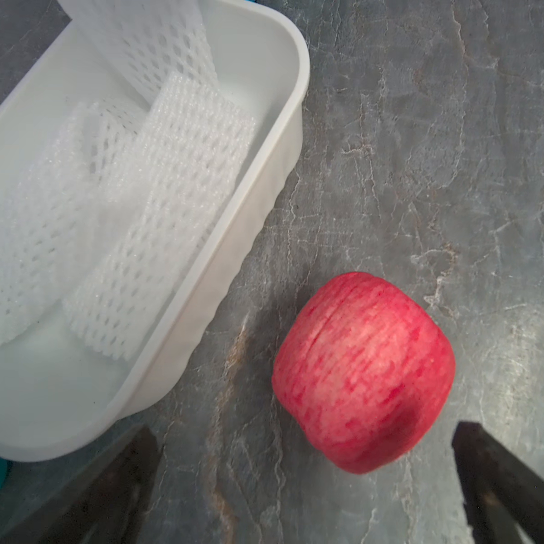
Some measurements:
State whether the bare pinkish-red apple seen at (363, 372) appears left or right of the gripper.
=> right
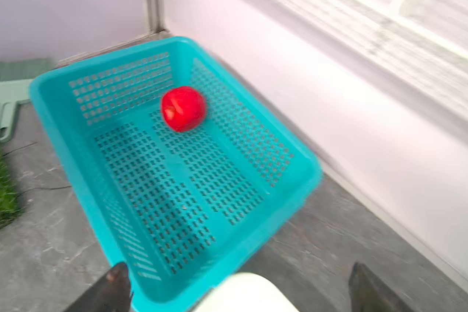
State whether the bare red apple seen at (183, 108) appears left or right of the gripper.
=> left
